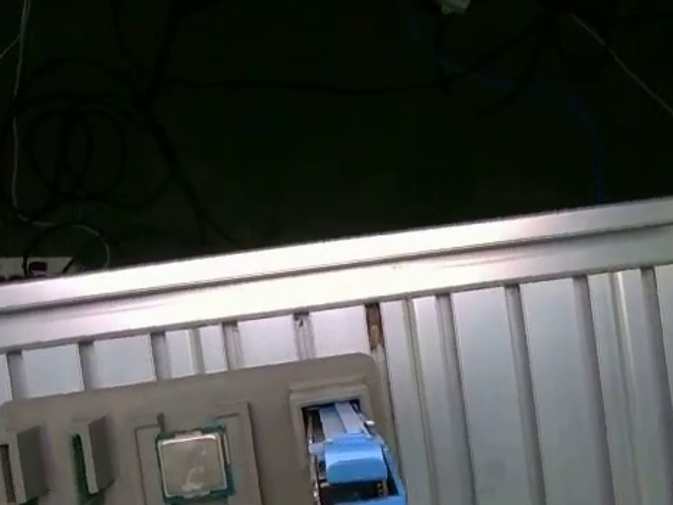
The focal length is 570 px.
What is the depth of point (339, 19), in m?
1.134
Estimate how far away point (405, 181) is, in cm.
114.9
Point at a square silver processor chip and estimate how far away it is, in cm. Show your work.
Location: (193, 461)
Edges: (161, 469), (225, 461)
Span in pixels = √((225 - 161)² + (469 - 461)²) = 64 px
Real span ≈ 3.4 cm
Depth = focal length × real span / span in pixels = 570 × 3.4 / 64 = 30.3 cm
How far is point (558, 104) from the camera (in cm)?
115.8
